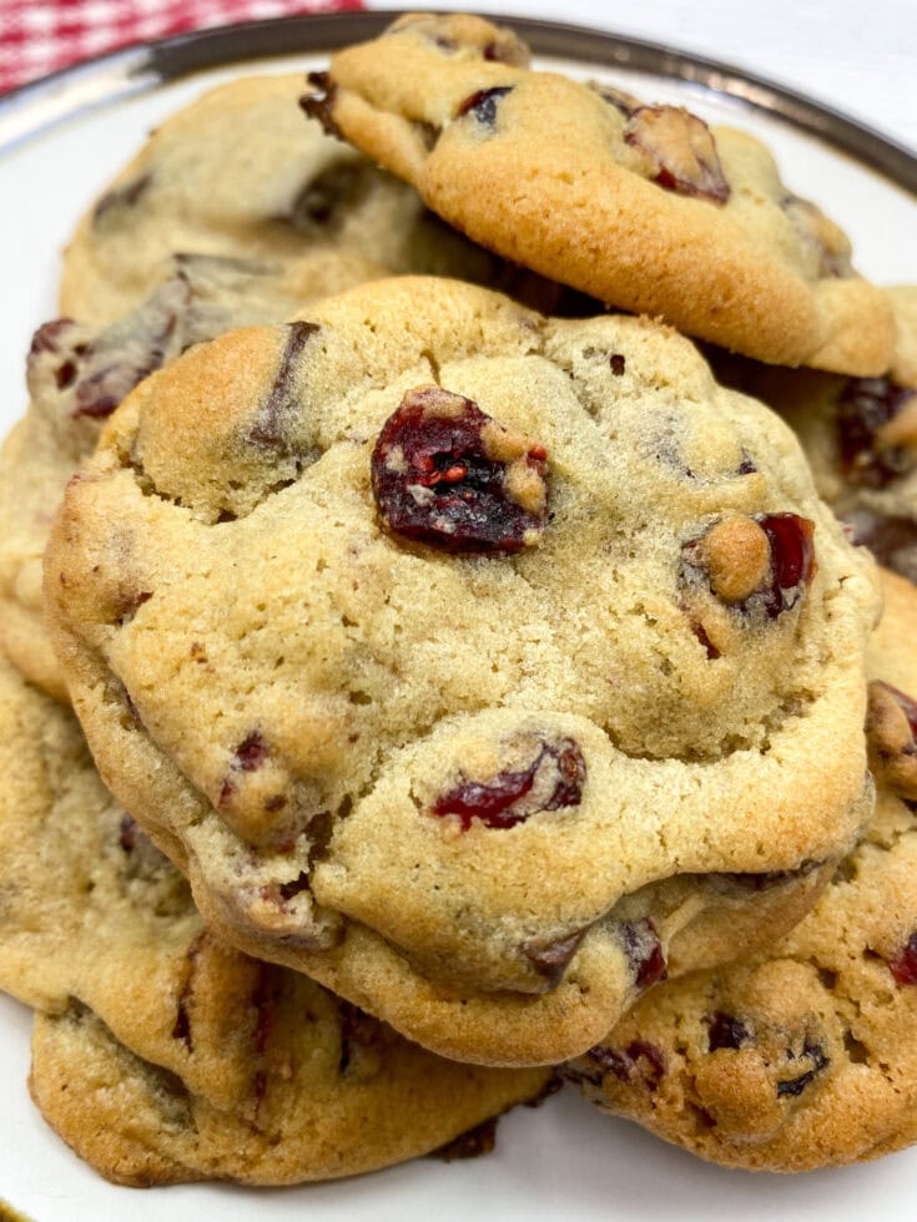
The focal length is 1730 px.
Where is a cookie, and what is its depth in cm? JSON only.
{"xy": [469, 659], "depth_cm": 14.5}
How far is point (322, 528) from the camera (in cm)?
14.5
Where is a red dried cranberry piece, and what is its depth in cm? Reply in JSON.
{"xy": [458, 476], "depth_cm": 14.5}
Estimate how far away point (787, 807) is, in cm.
14.4
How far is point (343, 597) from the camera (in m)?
0.14
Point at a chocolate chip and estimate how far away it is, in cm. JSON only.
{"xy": [282, 393], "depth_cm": 15.1}
